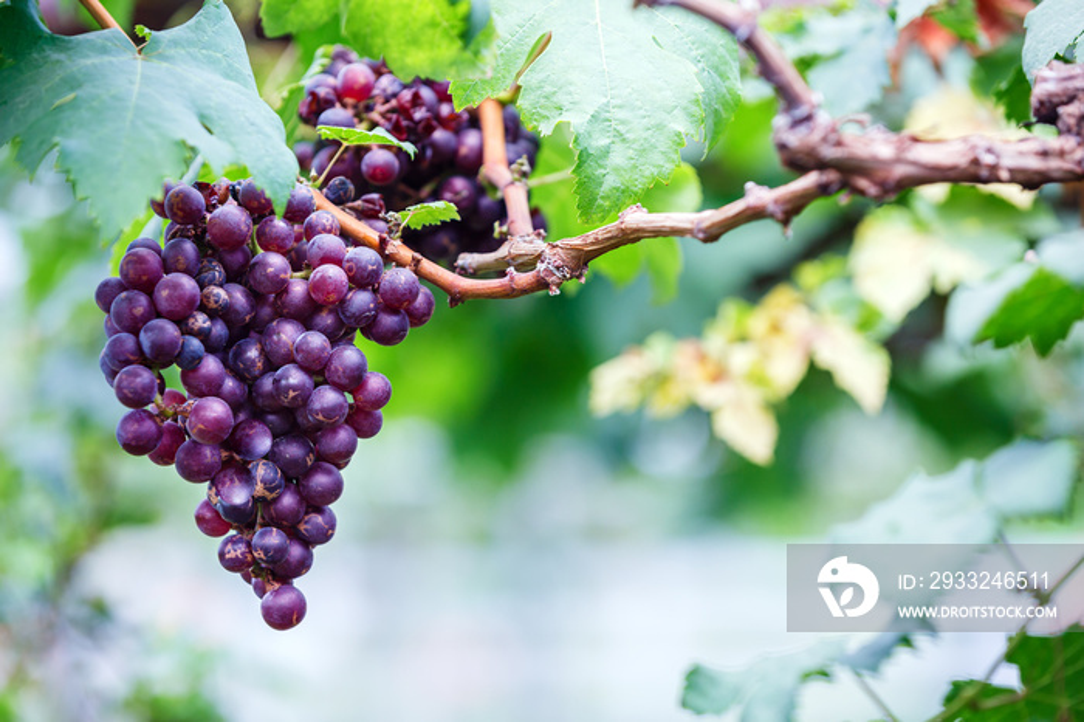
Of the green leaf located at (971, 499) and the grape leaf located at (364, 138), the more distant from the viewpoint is the green leaf.
